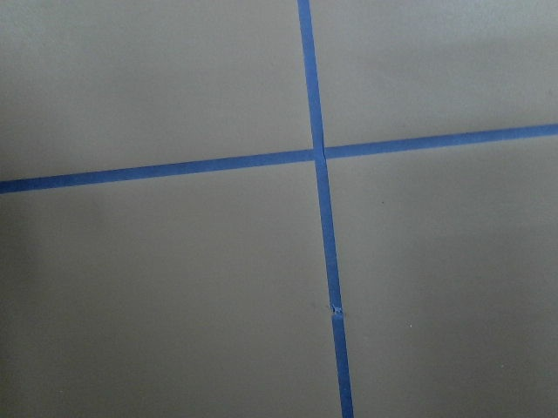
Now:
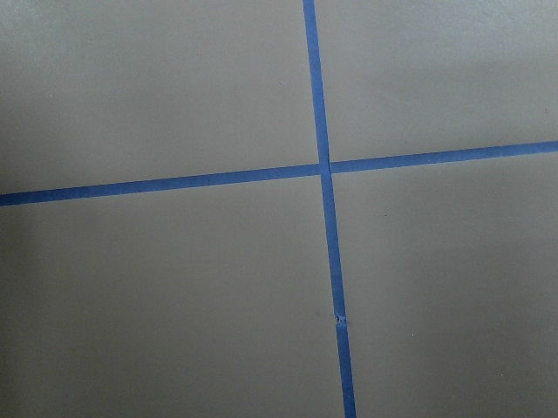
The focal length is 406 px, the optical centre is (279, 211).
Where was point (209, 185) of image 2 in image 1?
[199, 173]
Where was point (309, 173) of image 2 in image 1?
[303, 159]
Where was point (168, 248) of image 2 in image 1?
[157, 238]
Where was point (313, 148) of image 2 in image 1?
[307, 133]
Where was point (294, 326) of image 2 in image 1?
[288, 318]
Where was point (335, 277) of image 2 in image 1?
[330, 267]
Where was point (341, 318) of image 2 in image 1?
[337, 309]
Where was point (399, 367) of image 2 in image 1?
[397, 359]
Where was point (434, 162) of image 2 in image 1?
[433, 146]
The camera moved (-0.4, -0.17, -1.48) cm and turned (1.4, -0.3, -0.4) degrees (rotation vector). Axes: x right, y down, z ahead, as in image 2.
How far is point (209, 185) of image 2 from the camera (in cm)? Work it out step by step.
Match in image 1: (199, 173)
Lens distortion: small
Without the rotation = (199, 173) rotated by (-1.4, 0.3, 0.4) degrees = (202, 182)
Parallax in x = 202 − 209 = -7 px, too small to triangulate
Estimated depth ≈ 35.6 cm
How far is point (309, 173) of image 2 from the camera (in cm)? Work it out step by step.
Match in image 1: (303, 159)
Lens distortion: small
Without the rotation = (303, 159) rotated by (-1.4, 0.3, 0.4) degrees = (305, 169)
Parallax in x = 305 − 309 = -4 px, too small to triangulate
Estimated depth ≈ 35.9 cm
